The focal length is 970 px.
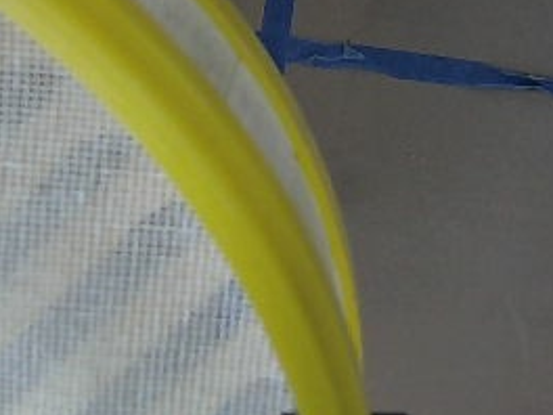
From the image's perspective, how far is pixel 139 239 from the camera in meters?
0.149

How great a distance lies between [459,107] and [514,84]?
20 millimetres

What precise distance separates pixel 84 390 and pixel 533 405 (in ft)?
0.877

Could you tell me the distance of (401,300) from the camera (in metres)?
0.372

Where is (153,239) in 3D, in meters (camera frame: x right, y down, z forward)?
(-0.019, 0.005, 0.149)

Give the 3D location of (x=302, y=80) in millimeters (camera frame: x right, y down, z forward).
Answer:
(9, -44, 337)

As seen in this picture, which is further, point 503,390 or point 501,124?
point 503,390

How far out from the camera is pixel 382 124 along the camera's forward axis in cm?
34.4

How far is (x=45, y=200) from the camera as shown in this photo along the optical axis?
149 mm

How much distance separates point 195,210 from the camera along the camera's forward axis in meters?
0.111

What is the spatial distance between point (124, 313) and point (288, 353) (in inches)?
1.76

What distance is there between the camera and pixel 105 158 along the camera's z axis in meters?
0.145

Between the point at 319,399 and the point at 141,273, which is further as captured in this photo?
the point at 141,273

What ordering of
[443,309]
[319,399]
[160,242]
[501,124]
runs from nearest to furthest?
[319,399], [160,242], [501,124], [443,309]

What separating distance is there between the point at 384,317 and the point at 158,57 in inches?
10.96

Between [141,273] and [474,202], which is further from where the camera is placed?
[474,202]

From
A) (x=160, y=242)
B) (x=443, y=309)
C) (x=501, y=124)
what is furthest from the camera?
(x=443, y=309)

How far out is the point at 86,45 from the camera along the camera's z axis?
104 millimetres

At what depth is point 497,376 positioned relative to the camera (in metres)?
0.384

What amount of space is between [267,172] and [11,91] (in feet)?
0.161

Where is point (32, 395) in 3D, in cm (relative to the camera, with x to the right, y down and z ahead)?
(-4.0, 3.0, 16.1)

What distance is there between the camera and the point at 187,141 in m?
0.108
